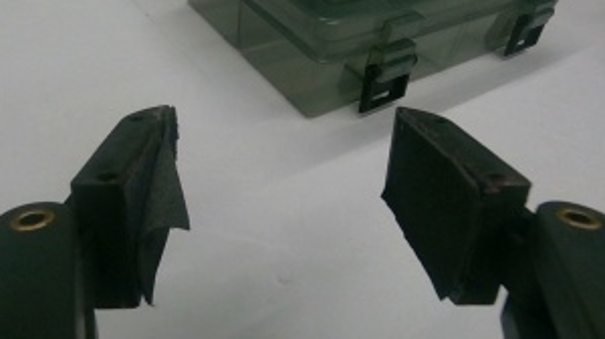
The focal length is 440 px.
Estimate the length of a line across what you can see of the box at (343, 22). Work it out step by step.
Physical size ≈ 19.3 cm
Endpoints: (208, 22), (547, 22)
Size in the image = 547 − 208 = 339 px
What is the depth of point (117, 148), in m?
0.088
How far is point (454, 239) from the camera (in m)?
0.085
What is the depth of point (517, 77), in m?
0.249
